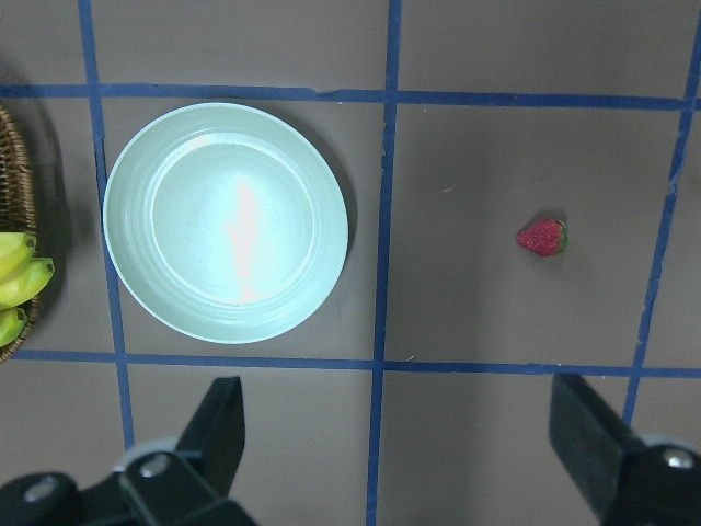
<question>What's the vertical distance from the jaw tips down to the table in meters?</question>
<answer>I'd estimate 0.285 metres.</answer>
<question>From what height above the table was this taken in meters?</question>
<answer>It's 0.428 metres up.</answer>
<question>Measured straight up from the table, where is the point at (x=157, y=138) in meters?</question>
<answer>Its height is 0.019 metres.</answer>
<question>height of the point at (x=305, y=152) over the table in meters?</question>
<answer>Its height is 0.018 metres.</answer>
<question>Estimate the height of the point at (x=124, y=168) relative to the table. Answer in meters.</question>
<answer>Its height is 0.022 metres.</answer>
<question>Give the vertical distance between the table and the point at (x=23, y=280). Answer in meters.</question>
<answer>Its height is 0.070 metres.</answer>
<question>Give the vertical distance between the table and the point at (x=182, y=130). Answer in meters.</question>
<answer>It's 0.017 metres up.</answer>
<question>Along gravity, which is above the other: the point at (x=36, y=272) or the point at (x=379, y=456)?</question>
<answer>It's the point at (x=36, y=272).</answer>
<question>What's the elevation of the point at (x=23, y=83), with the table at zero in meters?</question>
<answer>Its height is 0.000 metres.</answer>
